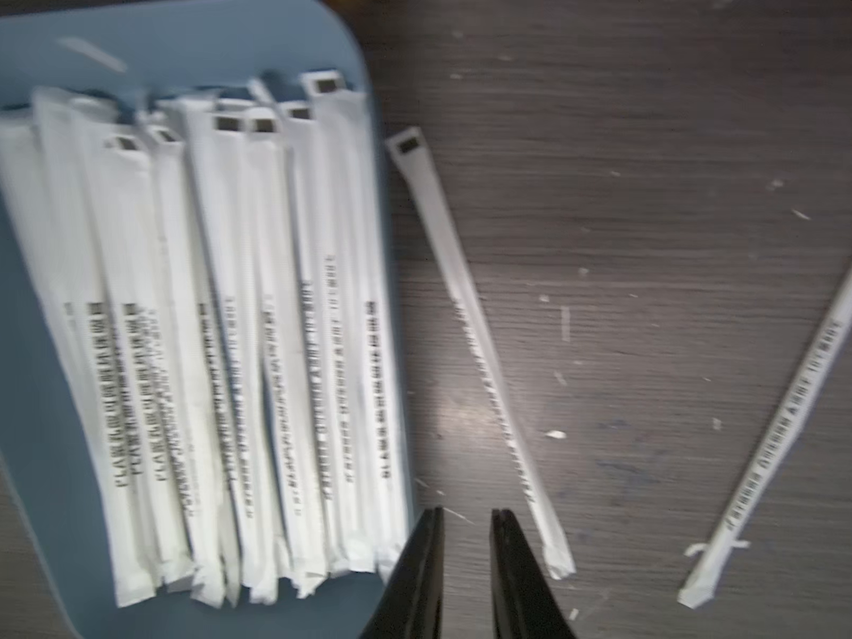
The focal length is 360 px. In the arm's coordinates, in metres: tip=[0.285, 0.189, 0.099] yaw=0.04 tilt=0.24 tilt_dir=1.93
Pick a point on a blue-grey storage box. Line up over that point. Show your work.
Blue-grey storage box: at (199, 43)
Spot straight below the gripper: (494, 383)
Error right in the image ~ -0.106 m
Error up in the image ~ 0.131 m
Image right, in the arm's axes = (cos(yaw), sin(yaw)) = (cos(0.04), sin(0.04)) = (0.999, 0.040)
Image up, in the arm's axes = (-sin(yaw), cos(yaw)) = (-0.040, 0.999)
Move = error right * image right + error up * image up = -0.106 * (0.999, 0.040) + 0.131 * (-0.040, 0.999) = (-0.111, 0.127) m
New position = tip + move = (0.285, 0.189) + (-0.111, 0.127) = (0.174, 0.316) m
Distance to move = sqrt((-0.111)**2 + 0.127**2) = 0.169 m
Lined up to begin with (within 0.02 m)? 0.169 >= 0.02, so no
